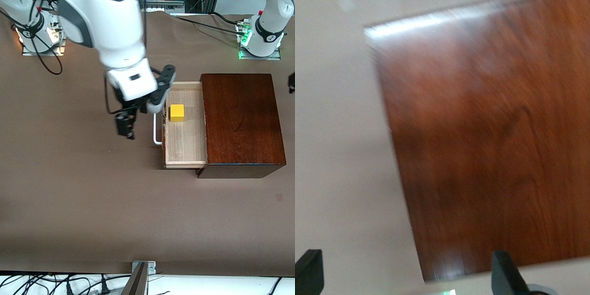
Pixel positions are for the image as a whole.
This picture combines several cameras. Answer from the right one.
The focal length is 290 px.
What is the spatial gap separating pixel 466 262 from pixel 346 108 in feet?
1.129

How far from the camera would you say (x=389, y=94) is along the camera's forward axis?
1.076 ft

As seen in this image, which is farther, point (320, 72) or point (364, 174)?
point (364, 174)

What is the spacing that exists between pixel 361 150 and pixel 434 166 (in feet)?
0.825

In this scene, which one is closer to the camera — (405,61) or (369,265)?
(405,61)

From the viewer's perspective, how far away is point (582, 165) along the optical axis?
1.205 feet

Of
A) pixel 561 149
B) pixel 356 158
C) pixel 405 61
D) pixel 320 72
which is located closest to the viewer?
pixel 405 61

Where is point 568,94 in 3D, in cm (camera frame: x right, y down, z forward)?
(14.2, -6.0, 34.2)

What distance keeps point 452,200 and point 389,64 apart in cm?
18.2

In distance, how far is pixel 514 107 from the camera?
34.2cm

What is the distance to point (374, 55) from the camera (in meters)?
0.316

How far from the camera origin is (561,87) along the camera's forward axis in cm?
33.9

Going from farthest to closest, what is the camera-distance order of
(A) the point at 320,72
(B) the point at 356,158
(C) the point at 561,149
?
(B) the point at 356,158 > (A) the point at 320,72 > (C) the point at 561,149

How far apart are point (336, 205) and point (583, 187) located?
1.495ft

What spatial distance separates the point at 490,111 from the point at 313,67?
1.145 ft

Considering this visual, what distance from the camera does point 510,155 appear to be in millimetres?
357

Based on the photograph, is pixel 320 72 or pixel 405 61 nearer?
pixel 405 61

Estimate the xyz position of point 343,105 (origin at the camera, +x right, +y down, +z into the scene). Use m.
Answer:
(-0.187, -0.079, 0.531)

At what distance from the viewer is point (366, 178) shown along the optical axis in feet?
1.881

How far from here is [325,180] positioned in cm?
56.9

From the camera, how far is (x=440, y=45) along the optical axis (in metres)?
0.318

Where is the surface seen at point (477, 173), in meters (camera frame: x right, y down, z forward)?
(0.042, 0.032, 0.361)
